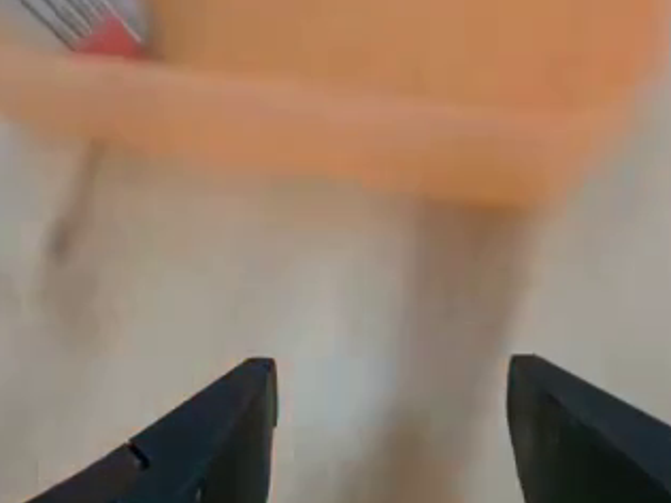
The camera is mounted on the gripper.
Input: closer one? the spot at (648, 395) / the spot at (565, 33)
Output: the spot at (648, 395)
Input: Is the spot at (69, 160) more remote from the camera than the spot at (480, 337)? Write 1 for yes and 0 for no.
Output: 1
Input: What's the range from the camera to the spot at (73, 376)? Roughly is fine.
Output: 18 cm
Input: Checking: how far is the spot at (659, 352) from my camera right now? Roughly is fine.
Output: 16 cm
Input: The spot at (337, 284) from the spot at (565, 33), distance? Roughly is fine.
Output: 9 cm
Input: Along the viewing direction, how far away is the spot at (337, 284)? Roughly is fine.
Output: 18 cm
